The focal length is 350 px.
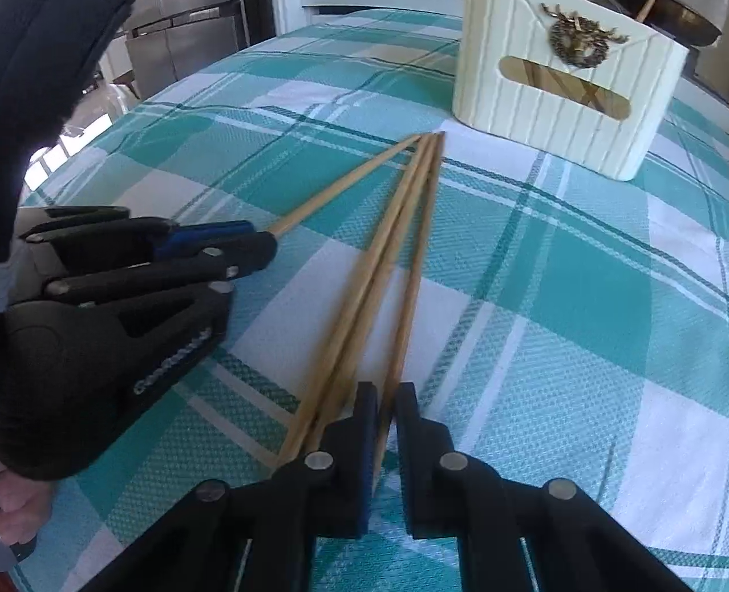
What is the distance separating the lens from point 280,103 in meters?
0.272

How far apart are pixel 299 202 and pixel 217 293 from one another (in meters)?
0.102

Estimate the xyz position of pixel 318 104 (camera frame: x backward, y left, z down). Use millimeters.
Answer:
(-267, 42, -164)

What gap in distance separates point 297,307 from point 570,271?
0.136m

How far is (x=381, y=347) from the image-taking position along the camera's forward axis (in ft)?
0.452

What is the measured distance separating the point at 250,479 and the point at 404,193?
160mm

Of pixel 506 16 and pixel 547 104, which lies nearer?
pixel 506 16

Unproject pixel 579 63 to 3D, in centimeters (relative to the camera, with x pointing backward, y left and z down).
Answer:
(-15.4, -13.4, -14.9)

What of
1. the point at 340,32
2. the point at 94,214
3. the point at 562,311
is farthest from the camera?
the point at 340,32

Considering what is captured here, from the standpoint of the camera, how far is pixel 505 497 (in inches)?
2.47

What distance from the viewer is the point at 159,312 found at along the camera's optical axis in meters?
0.088

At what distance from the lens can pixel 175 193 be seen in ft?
0.678

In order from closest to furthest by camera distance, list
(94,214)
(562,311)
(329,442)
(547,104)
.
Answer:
1. (329,442)
2. (94,214)
3. (562,311)
4. (547,104)

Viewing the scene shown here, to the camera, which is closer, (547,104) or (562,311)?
(562,311)

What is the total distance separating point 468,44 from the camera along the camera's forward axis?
0.625ft

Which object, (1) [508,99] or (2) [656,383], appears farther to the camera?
(1) [508,99]

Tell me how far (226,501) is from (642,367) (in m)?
0.173

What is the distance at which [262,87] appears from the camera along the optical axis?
0.994ft

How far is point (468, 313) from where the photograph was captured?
0.476 ft

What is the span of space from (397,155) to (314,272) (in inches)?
4.22

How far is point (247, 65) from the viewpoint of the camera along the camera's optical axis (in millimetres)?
353

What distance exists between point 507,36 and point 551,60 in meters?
0.033

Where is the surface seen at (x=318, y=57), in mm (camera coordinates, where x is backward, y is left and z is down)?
(-354, 60, -290)
